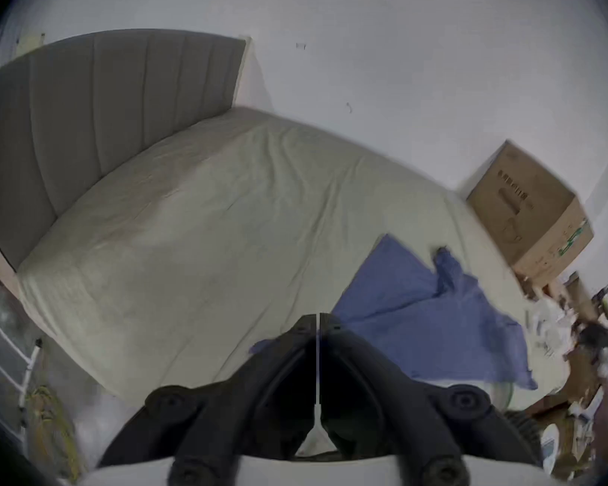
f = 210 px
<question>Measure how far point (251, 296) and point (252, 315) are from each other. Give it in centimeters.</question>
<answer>Somewhere around 3.1 cm.</answer>
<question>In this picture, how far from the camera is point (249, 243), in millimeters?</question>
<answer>It's 373 mm away.</answer>
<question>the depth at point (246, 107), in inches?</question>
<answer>Roughly 36.8 in.</answer>
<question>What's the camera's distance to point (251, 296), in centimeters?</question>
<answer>Close to 30.9 cm.</answer>
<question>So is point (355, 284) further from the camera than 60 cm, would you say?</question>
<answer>no</answer>
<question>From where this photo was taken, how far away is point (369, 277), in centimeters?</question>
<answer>About 39.5 cm.</answer>
